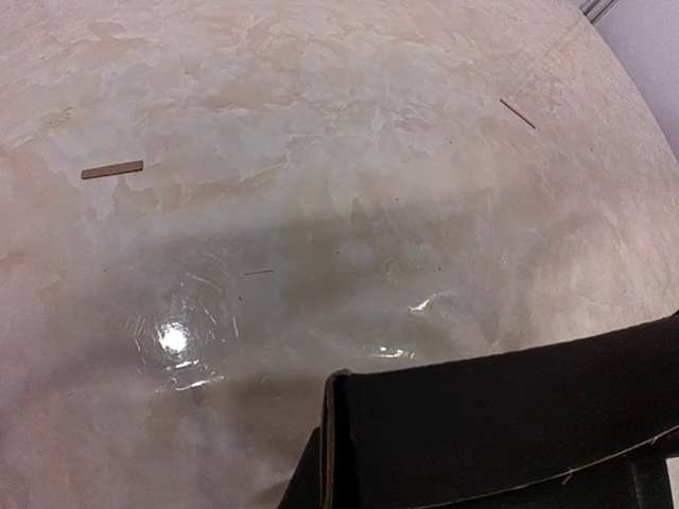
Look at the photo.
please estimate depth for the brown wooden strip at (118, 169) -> Close to 0.146 m.
